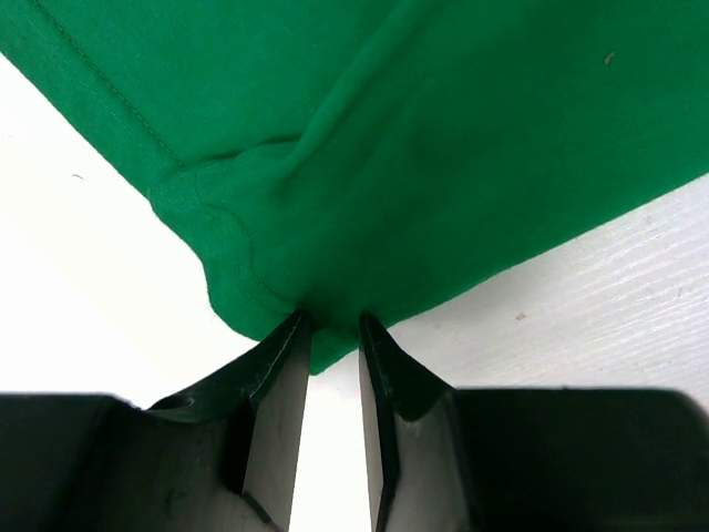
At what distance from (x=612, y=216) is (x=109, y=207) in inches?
6.33

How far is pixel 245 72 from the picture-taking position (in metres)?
0.116

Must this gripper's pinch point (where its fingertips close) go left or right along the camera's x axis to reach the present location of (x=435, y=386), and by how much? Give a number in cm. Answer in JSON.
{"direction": "right", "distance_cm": 2.2}

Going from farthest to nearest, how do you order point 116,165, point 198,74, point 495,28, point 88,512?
point 116,165 → point 198,74 → point 495,28 → point 88,512

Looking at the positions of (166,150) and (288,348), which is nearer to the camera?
(288,348)

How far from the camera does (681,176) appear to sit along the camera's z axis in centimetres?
10.7

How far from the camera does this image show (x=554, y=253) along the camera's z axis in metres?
0.127

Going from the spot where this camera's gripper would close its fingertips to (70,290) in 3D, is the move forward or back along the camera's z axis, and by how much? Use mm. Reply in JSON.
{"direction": "forward", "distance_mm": 30}

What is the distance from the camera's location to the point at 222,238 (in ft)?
0.469

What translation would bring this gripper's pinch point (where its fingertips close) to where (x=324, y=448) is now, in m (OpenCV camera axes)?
(-0.006, 0.063, 0.048)

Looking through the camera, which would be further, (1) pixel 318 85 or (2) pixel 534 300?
(2) pixel 534 300

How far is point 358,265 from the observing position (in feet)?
0.444

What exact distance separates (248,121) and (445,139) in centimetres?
5.5

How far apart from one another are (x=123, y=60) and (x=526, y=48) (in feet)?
0.355

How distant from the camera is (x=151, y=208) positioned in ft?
0.475

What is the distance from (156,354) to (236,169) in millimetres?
104

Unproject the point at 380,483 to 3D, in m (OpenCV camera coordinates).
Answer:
(0.006, 0.042, 0.086)

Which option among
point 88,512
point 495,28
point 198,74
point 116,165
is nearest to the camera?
point 88,512

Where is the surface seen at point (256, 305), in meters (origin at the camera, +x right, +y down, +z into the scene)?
(-0.032, 0.011, 0.151)

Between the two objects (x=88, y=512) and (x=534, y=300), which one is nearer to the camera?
(x=88, y=512)

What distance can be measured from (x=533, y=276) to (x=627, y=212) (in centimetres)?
3.0

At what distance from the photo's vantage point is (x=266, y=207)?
0.131 meters

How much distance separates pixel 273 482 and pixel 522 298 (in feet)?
0.302

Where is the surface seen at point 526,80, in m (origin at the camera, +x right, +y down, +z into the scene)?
(0.042, -0.045, 0.101)

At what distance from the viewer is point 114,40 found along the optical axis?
0.393 ft

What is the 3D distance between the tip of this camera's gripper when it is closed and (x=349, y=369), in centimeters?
2.9

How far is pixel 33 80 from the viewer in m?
0.131
